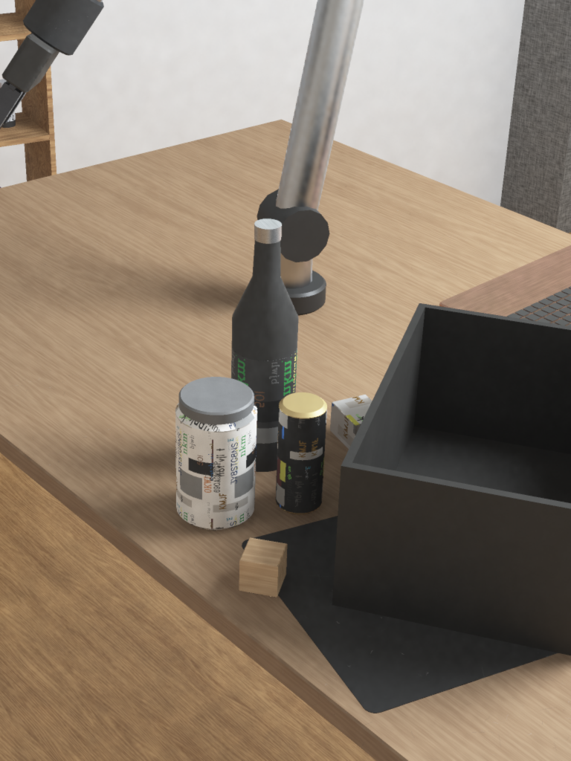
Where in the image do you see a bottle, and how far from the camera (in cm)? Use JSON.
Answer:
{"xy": [265, 340], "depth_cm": 148.3}

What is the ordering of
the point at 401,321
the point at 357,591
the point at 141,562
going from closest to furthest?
the point at 357,591 < the point at 141,562 < the point at 401,321

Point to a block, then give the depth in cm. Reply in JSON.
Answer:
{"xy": [262, 567], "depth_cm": 134.8}

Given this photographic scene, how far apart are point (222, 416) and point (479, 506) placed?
0.30 meters

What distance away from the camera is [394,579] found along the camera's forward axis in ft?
4.32

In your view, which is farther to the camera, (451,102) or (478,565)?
(451,102)

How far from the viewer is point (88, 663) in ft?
8.64

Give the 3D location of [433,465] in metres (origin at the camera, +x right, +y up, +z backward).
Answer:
(0.177, -0.102, -1.586)

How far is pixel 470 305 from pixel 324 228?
252mm

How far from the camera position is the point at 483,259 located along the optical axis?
2132 mm

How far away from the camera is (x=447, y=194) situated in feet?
7.81

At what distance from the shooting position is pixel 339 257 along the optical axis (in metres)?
2.12

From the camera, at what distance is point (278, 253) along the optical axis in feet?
4.80

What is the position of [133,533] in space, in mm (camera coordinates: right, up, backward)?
(-167, -169, -1453)

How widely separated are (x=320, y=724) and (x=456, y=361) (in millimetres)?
1134

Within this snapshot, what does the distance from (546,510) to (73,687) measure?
1566mm

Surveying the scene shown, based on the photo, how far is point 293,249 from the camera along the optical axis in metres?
1.89

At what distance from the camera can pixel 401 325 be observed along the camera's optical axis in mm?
1918

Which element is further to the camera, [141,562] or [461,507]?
[141,562]
